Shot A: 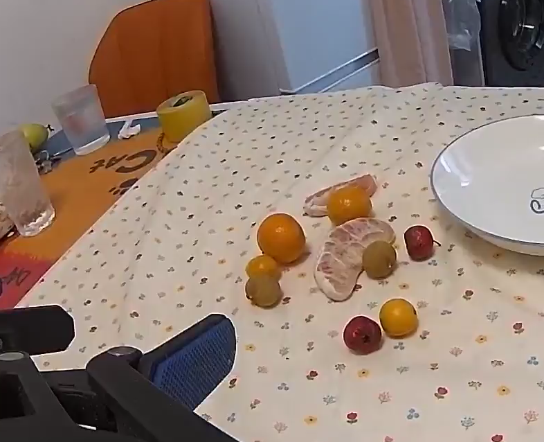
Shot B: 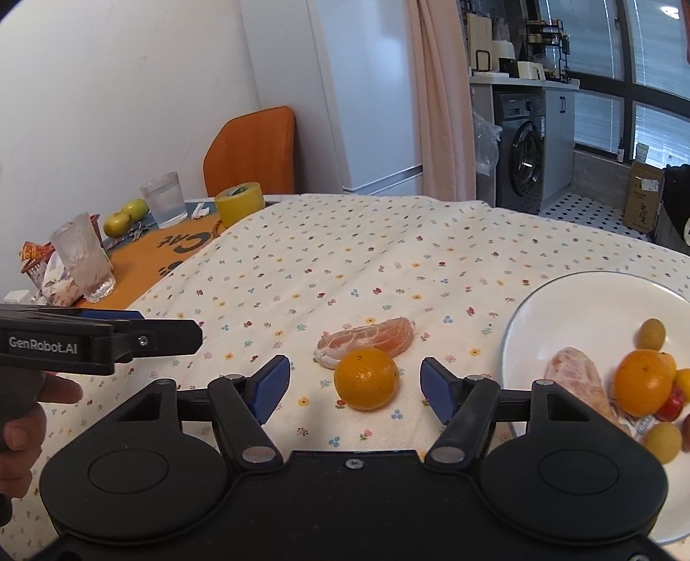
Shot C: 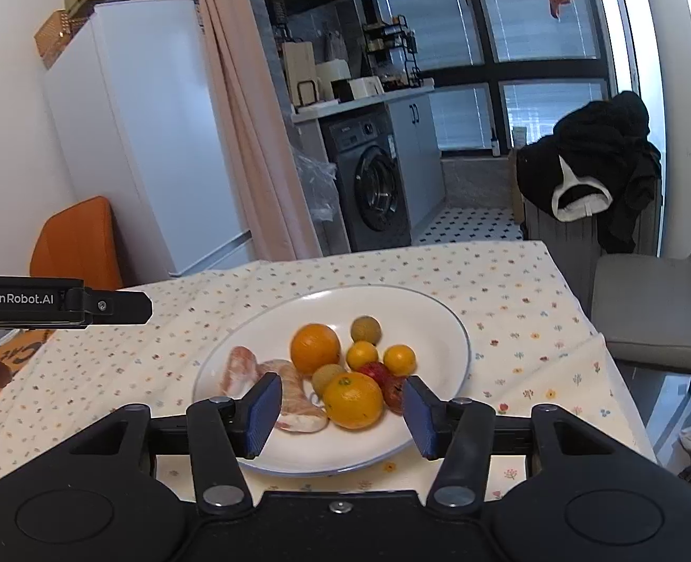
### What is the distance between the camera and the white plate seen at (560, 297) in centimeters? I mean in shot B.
19.7 centimetres

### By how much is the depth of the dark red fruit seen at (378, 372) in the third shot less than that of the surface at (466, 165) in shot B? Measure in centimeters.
85.5 centimetres

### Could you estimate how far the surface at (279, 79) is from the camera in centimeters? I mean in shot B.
94.2 centimetres

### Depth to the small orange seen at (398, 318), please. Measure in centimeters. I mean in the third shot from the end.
32.9 centimetres

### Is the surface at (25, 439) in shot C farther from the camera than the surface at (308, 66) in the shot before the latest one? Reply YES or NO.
NO

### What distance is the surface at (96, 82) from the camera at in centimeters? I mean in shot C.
85.6 centimetres

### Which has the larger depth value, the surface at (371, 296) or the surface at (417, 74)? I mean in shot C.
The surface at (417, 74)

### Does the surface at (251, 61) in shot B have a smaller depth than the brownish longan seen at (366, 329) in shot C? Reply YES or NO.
NO

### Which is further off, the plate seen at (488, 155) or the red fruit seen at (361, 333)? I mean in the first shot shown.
The plate

